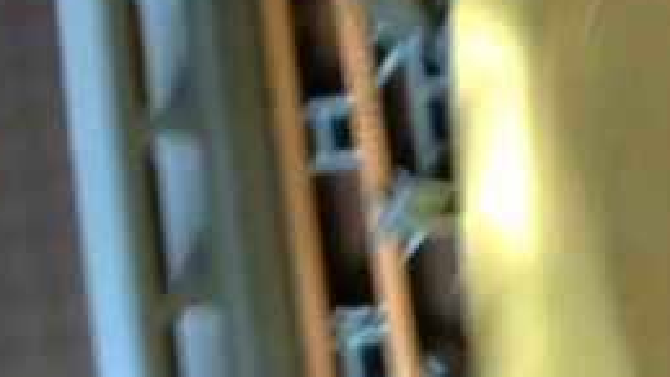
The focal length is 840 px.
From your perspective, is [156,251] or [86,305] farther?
[86,305]

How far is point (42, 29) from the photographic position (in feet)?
0.94

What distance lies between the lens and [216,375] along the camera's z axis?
0.20 m

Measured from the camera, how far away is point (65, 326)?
283 millimetres

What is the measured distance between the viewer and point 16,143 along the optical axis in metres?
0.29

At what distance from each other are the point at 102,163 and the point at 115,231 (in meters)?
0.01

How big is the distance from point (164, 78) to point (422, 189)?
0.08 metres

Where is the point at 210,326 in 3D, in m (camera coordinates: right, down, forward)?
(-0.027, 0.032, 0.203)

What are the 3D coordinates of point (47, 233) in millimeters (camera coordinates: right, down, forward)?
(-88, 14, 285)

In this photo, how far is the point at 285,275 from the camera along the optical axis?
0.797ft

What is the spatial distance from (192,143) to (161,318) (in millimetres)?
44

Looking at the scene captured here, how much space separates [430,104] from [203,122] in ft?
0.22

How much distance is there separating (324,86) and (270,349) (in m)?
0.08

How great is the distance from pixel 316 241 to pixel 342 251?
12mm

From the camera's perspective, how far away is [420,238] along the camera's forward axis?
24.7cm

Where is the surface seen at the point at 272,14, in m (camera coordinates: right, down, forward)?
(-0.017, -0.051, 0.251)

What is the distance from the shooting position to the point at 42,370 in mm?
285

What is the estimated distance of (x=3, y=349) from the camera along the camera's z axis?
0.29m

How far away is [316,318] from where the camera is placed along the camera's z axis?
24.6 centimetres
